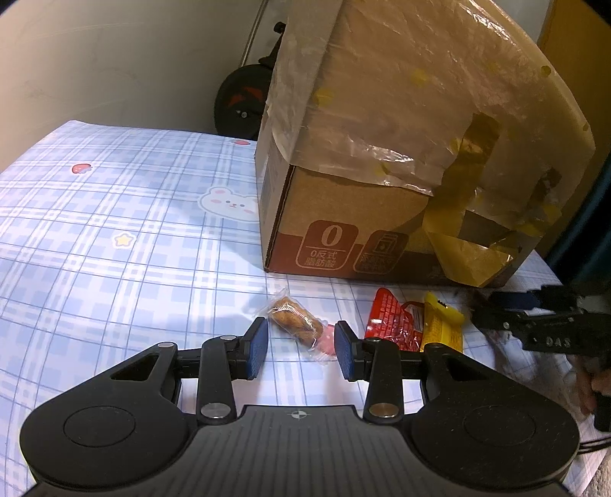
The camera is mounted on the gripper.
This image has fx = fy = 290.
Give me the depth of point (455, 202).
Point (455, 202) appears at a camera distance of 18.4 cm.
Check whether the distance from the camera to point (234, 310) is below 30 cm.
yes
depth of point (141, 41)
The z-distance from the camera to point (141, 41) is 65.4 cm.
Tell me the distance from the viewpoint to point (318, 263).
From the viewpoint of this photo, point (318, 263) is 21.3 cm away.
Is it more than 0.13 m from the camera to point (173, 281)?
yes
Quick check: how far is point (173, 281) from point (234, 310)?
Point (173, 281) and point (234, 310) are 4.8 cm apart.
